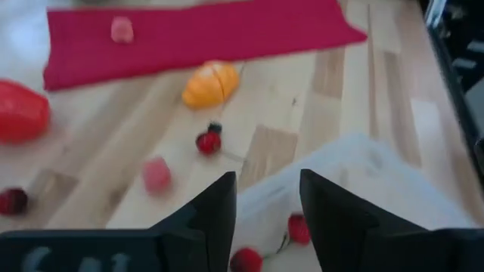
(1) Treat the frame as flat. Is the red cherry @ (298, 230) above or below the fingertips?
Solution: below
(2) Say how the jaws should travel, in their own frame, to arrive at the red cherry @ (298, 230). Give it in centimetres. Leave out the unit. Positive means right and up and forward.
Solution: [+3.1, -7.4, +5.4]
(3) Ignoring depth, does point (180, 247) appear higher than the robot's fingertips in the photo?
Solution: no
